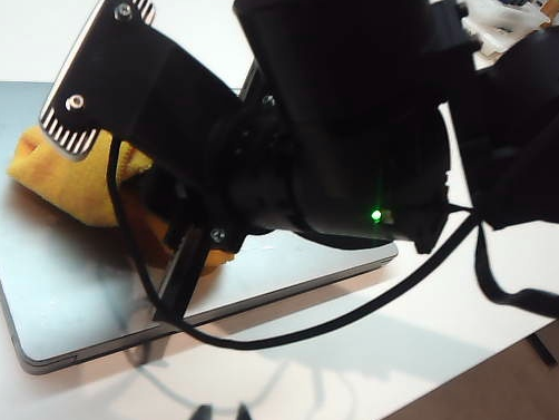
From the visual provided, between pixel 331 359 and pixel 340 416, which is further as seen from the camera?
pixel 331 359

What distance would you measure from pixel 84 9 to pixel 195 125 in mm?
372

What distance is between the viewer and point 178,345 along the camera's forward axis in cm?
33.2

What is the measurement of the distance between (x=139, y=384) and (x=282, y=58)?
221 mm

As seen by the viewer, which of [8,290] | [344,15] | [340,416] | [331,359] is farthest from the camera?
[331,359]

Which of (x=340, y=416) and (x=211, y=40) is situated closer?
(x=340, y=416)

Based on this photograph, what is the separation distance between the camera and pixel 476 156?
193 millimetres

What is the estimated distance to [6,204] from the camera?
1.051 ft

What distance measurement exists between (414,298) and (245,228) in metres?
0.262

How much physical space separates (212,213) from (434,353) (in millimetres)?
273

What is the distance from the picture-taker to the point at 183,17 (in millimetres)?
603

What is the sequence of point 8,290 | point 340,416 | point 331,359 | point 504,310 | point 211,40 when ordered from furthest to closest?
point 211,40, point 504,310, point 331,359, point 340,416, point 8,290

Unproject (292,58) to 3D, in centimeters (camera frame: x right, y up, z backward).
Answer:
(0.4, 5.2, -17.5)

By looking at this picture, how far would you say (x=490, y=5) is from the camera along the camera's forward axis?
1.027 meters

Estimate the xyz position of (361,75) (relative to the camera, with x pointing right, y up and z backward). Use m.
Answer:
(0.028, 0.046, -0.173)

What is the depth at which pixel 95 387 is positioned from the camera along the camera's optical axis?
0.292 metres

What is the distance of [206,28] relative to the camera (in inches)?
24.10

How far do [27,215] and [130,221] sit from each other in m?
0.066

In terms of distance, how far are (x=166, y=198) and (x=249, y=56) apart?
393 mm

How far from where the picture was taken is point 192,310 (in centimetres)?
33.1

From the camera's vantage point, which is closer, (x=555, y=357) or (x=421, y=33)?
(x=421, y=33)

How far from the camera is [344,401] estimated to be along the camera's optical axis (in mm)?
361

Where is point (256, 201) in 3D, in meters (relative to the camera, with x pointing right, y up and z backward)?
(-0.011, 0.004, -0.237)
